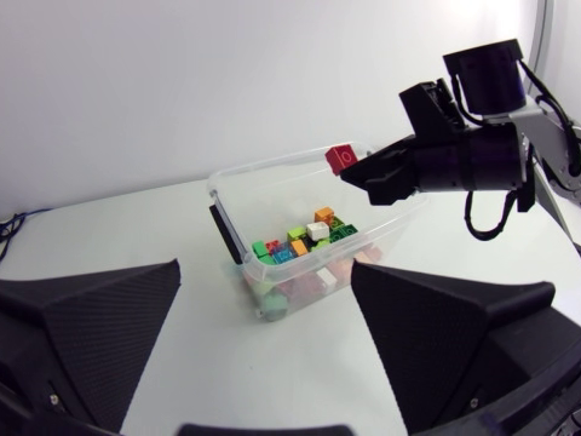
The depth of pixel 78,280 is 5.5 cm.
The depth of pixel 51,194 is 49.6 cm.
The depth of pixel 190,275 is 44.8 cm.
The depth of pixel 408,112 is 21.3 cm.
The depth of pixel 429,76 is 70.1 cm.
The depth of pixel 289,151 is 70.4 cm.
